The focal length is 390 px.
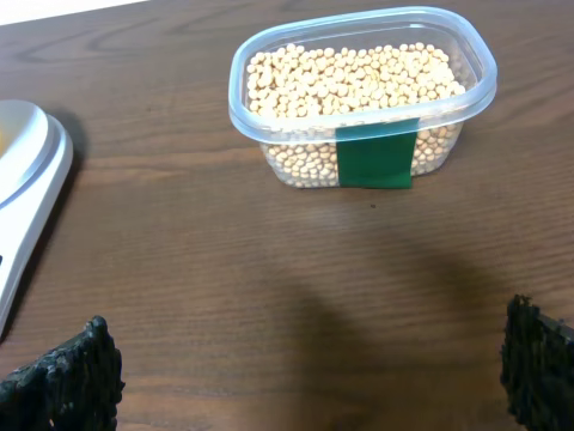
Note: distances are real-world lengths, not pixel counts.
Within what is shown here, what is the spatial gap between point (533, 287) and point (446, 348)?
0.201ft

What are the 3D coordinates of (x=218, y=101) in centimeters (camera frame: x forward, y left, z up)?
(35.6, 6.2, 10.4)

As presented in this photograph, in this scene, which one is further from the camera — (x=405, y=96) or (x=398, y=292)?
(x=405, y=96)

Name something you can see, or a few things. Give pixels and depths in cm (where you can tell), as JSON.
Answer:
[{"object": "white scale", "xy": [28, 162], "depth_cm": 28.8}, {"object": "green label", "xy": [376, 158], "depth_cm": 23.5}, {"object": "clear plastic tub", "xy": [474, 97]}]

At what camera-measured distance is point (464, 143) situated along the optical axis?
0.28 m

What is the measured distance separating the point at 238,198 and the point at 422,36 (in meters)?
0.17

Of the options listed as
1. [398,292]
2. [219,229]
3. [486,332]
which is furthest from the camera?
[219,229]

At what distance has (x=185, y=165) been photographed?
310 mm

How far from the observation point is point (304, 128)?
20.8 centimetres

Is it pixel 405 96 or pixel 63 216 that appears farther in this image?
pixel 63 216

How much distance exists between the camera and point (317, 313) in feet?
0.71

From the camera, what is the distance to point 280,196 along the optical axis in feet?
0.90

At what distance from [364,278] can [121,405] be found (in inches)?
5.78

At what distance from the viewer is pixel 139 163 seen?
321 millimetres

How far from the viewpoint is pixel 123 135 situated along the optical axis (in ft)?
1.14

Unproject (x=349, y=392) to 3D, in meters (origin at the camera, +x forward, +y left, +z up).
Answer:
(0.190, -0.031, -0.087)

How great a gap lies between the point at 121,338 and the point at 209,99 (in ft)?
0.73

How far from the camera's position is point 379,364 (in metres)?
0.20
